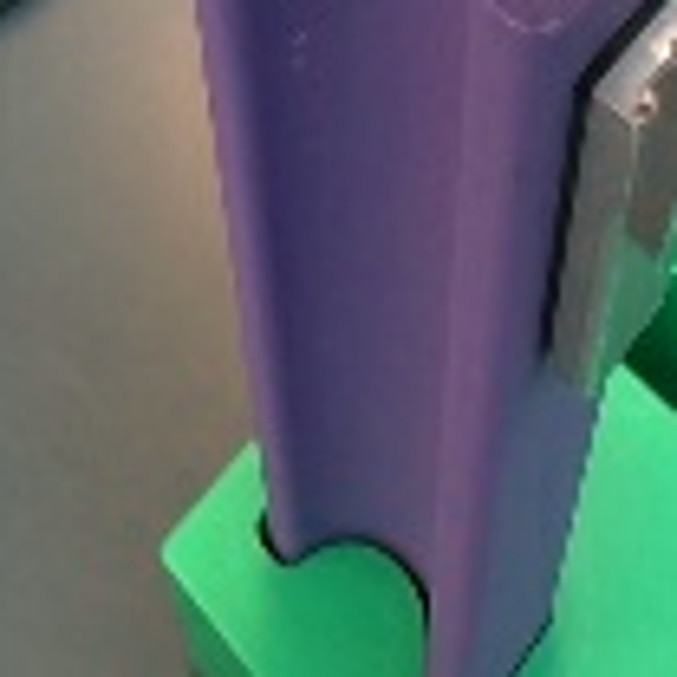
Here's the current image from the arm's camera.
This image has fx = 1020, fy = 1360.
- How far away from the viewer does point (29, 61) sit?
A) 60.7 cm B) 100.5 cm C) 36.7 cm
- C
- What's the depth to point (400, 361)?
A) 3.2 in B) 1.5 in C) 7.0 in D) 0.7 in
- C
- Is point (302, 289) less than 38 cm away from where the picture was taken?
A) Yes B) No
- A
